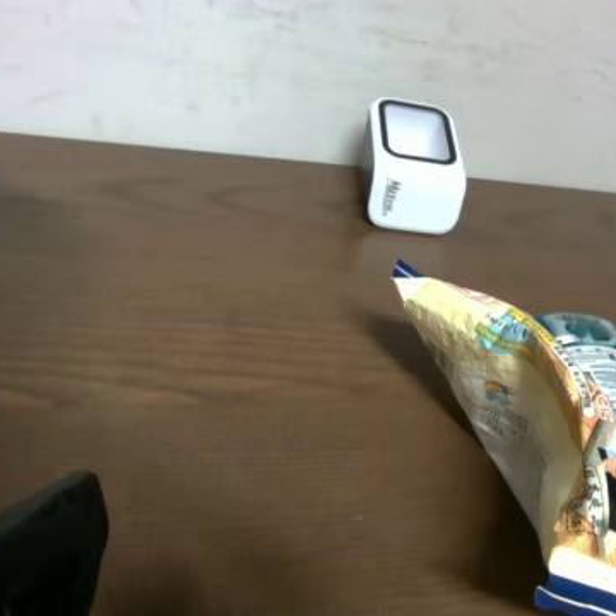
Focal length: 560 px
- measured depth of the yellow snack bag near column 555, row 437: 24.0cm
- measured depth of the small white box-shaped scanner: 49.5cm
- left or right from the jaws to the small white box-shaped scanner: Right
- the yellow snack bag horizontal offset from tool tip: Right: 8.2cm
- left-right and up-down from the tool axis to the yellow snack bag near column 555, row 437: Right: 8.2cm, down: 8.3cm
